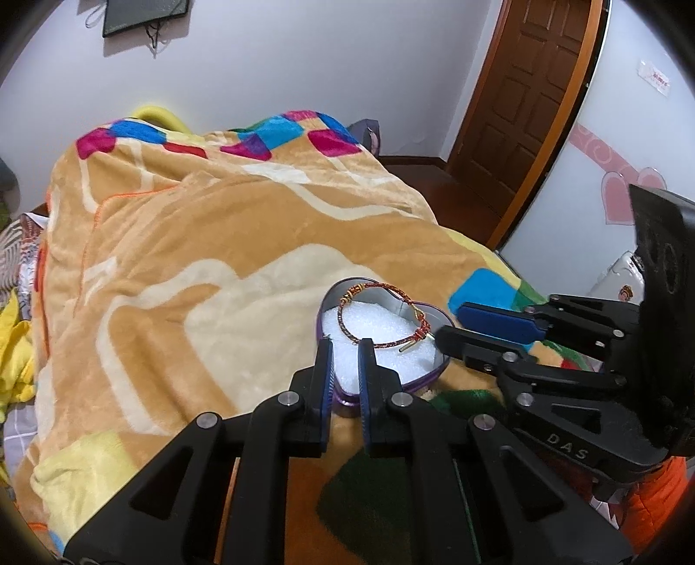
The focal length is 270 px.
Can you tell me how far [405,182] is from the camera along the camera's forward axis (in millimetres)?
1692

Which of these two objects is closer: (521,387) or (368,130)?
(521,387)

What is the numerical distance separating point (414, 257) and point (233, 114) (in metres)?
1.278

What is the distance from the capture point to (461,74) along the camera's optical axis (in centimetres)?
138.9

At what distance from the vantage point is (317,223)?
264 mm

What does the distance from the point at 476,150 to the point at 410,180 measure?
59.5 cm

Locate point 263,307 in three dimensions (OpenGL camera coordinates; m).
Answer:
(-0.067, -0.021, -0.205)

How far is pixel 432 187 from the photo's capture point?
1.739 metres

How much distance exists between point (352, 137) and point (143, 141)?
0.499 meters

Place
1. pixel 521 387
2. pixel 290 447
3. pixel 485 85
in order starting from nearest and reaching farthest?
pixel 290 447
pixel 521 387
pixel 485 85

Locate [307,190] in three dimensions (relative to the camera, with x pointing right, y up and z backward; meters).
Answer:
(-0.048, 0.105, -0.300)

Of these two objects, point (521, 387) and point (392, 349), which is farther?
point (392, 349)

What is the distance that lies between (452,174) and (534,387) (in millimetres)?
2196

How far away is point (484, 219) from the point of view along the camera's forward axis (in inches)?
63.73

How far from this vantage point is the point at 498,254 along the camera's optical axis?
1.171 meters

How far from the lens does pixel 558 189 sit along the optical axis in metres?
0.796

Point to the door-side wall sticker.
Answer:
[655, 79]

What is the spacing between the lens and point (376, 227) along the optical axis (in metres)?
0.293
